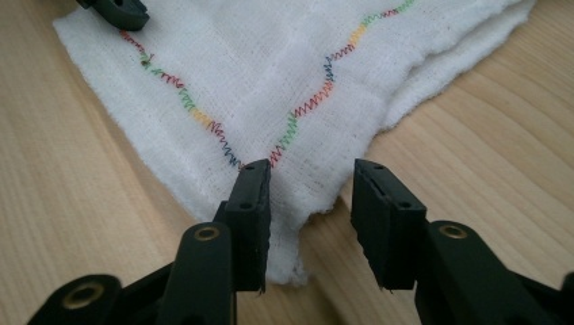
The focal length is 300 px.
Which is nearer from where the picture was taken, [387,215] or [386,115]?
[387,215]

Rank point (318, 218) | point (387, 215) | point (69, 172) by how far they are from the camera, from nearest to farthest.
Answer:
point (387, 215)
point (318, 218)
point (69, 172)

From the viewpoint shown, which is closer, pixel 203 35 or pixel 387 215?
pixel 387 215

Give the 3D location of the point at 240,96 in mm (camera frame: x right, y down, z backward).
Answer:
(-17, -25, -111)

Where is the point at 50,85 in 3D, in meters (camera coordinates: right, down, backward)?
(-0.107, -0.035, -0.133)

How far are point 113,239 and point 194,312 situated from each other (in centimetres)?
7.9

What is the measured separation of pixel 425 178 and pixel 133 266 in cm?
11.6

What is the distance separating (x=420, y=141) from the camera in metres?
0.13

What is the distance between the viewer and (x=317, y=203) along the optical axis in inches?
3.74

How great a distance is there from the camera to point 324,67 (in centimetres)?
12.1

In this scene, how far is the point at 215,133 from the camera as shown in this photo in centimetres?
10.3

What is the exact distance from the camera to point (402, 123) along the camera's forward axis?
0.13 m

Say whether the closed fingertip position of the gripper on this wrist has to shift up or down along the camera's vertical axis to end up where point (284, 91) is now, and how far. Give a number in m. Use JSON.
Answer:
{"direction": "up", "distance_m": 0.033}

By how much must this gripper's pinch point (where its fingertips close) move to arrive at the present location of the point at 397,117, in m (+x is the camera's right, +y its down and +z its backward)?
(0.038, -0.025, -0.011)

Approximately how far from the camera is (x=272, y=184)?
0.10 meters

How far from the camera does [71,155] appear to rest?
0.12 metres

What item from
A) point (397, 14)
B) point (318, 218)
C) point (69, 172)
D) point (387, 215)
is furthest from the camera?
point (397, 14)

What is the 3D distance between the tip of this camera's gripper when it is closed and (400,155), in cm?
4.1

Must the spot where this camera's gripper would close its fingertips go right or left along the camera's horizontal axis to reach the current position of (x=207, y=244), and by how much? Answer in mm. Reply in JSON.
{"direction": "left", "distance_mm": 25}

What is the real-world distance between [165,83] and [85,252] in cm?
6.9

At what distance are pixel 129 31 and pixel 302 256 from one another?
12.9 centimetres

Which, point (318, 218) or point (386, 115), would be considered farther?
point (386, 115)

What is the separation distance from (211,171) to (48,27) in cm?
12.7

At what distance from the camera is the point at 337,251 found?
10.8cm

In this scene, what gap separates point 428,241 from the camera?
0.212 feet

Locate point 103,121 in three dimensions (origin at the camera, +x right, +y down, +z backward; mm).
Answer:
(-77, -17, -124)

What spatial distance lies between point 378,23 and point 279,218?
103 millimetres
